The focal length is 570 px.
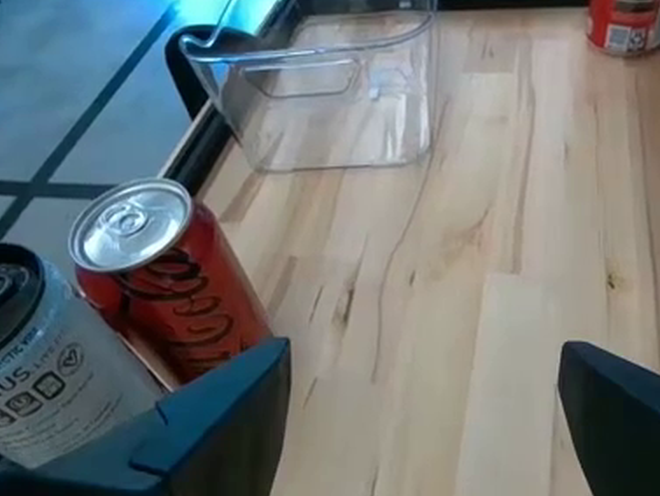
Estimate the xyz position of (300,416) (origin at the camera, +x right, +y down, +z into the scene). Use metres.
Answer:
(-0.016, 0.091, 0.307)

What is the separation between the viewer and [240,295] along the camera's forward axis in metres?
0.281

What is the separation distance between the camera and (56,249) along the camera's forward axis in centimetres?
173.8

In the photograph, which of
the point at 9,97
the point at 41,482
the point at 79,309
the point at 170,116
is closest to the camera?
the point at 41,482

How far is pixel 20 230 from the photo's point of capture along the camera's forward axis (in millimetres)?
1835

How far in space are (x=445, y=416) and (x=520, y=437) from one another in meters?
0.039

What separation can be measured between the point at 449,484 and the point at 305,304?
0.140m

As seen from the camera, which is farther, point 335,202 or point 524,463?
point 335,202

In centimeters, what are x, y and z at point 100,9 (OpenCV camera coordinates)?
(-107.4, -112.0, 279.8)

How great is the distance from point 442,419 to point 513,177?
7.35 inches

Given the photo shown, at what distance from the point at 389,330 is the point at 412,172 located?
0.447 feet

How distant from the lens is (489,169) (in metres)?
0.401

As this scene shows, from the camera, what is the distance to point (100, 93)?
229.9cm

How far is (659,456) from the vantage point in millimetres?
71

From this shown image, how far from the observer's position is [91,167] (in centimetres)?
198.1

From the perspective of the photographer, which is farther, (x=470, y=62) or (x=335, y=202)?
(x=470, y=62)

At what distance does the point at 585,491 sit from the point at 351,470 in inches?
4.42

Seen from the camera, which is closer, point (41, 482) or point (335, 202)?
point (41, 482)

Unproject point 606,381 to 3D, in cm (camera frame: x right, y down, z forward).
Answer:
(4.3, 2.1, 8.4)

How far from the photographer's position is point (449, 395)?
0.969 ft

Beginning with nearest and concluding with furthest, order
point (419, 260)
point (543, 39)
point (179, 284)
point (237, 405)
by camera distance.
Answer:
point (237, 405) < point (179, 284) < point (419, 260) < point (543, 39)

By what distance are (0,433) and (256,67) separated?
0.256m

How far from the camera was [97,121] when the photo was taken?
7.115ft
